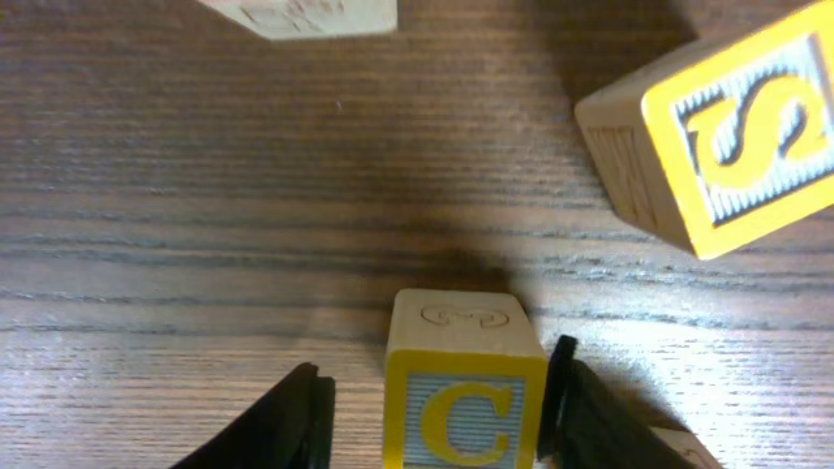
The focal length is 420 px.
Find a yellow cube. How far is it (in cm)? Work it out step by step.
Pixel: (467, 358)
Edges: (385, 378), (545, 383)
Size in the image = √((545 − 385)² + (383 − 378)²) = 160 px
Real size ≈ 2.9 cm
Depth = focal length × real size / size in the image = 420 × 2.9 / 160 = 7.6 cm
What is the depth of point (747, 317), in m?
0.105
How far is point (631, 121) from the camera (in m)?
0.070
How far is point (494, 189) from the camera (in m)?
0.100
